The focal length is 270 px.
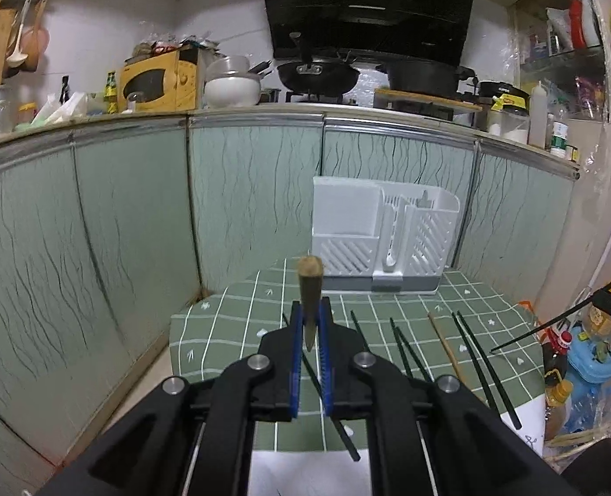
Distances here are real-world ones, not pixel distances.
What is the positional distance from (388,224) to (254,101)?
0.63 meters

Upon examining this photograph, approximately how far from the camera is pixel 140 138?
587 millimetres

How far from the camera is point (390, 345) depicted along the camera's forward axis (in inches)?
13.74

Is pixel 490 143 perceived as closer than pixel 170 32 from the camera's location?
Yes

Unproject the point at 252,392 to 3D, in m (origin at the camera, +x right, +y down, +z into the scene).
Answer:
(-0.016, 0.043, 0.071)

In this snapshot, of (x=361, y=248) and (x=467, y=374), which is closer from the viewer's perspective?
(x=467, y=374)

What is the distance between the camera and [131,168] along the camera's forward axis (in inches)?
23.00

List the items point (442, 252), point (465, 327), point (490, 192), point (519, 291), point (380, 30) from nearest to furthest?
1. point (465, 327)
2. point (442, 252)
3. point (490, 192)
4. point (519, 291)
5. point (380, 30)

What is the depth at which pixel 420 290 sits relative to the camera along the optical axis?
0.46 m

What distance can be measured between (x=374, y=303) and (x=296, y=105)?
58.9 centimetres

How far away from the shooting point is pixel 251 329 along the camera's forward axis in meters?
0.37

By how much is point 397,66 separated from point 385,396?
1.08 m

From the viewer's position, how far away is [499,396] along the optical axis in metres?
0.25

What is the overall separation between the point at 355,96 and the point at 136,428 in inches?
53.94

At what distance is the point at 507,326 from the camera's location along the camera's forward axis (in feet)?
1.21

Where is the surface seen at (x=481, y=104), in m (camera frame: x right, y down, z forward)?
(0.710, -0.580, 0.809)

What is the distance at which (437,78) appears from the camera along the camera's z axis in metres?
0.74

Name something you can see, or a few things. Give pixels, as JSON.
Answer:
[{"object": "wooden chopstick", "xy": [309, 287]}]
